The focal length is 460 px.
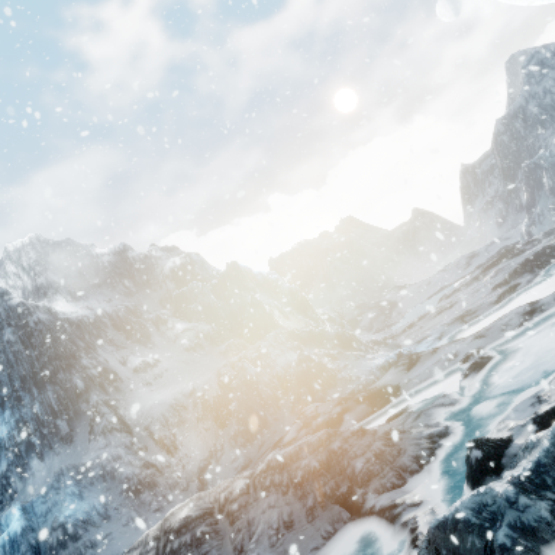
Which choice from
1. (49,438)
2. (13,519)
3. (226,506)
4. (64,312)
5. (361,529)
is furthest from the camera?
(64,312)

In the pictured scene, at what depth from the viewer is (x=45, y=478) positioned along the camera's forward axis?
29541mm

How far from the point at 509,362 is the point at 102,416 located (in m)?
23.1

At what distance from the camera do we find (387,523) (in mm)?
8597

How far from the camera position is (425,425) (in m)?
11.9

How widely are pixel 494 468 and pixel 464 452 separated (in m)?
2.69

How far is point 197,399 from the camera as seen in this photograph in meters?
28.5

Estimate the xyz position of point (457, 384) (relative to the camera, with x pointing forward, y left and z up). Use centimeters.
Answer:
(1543, -605, -354)

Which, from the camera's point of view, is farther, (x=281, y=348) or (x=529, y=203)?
(x=529, y=203)

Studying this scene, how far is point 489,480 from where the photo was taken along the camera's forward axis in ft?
24.3

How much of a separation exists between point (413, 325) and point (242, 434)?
16.9m

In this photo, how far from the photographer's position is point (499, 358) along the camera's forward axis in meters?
14.4

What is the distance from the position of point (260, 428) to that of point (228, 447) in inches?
75.3

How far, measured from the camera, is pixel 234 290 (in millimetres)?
46213

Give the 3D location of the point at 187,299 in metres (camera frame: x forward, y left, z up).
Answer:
(45.89, 8.46, -1.92)

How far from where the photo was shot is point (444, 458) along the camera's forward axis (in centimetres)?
1004

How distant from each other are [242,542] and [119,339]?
106 ft

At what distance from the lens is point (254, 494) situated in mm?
12448

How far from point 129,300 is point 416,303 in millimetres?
42809

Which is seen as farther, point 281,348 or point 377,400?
point 281,348

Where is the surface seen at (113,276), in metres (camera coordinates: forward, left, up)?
(51.66, 17.38, 0.38)

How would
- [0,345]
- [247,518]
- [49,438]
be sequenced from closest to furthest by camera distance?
[247,518] → [49,438] → [0,345]

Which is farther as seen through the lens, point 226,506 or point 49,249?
point 49,249
